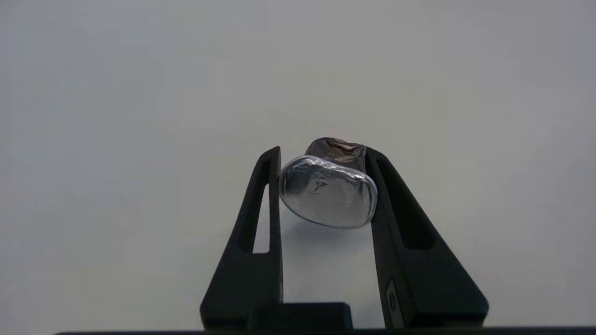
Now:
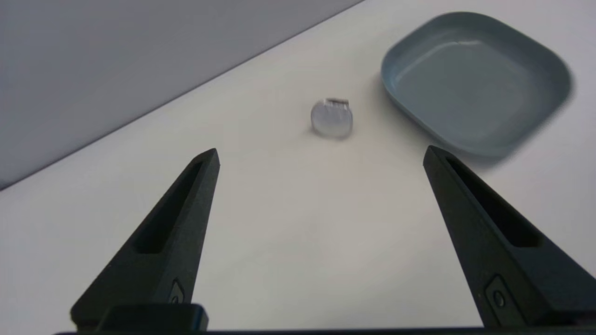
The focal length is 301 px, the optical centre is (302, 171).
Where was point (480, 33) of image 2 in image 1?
out of view
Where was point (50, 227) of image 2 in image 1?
[31, 27]
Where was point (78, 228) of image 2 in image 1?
[63, 28]
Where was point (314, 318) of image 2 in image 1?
[320, 102]
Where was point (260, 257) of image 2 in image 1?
[263, 51]
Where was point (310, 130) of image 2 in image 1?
out of view
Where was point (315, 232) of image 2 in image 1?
[327, 30]
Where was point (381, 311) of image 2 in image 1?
[399, 97]
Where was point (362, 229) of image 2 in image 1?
[381, 28]
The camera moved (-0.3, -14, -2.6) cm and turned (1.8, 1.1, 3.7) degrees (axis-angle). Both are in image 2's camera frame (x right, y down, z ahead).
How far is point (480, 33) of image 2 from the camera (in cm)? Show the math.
Same point in image 1: out of view, so can't triangulate
Depth ≈ 29.2 cm
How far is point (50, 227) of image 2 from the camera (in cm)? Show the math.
Same point in image 1: (31, 27)
Lens distortion: small
Without the rotation = (31, 27) rotated by (-1.8, -1.1, -3.7) degrees = (16, 54)
Disparity in y = 54 − 227 = -173 px
Pixels from centre = 54 − 171 = -117 px
Depth = (focal length × move down − pixels from centre × move ahead) / disparity = (301 × (-14) − (-117) × (-2.6)) / (-173) = (-4214 − 304.2) / (-173) = -4518.2 / (-173) = 26.1 cm
